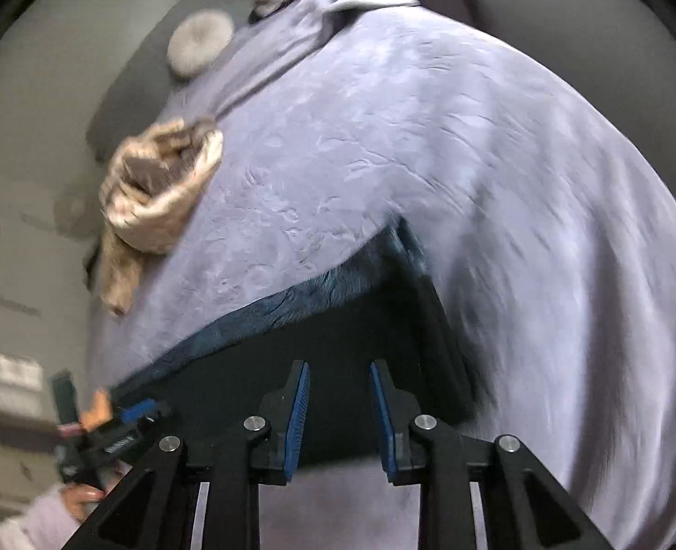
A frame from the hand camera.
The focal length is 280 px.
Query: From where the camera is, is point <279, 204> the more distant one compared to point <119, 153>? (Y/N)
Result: N
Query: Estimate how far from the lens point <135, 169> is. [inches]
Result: 15.5 inches
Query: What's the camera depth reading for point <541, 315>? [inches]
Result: 5.2 inches
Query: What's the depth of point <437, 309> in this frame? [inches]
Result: 6.5 inches
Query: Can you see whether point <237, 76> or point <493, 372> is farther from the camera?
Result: point <237, 76>
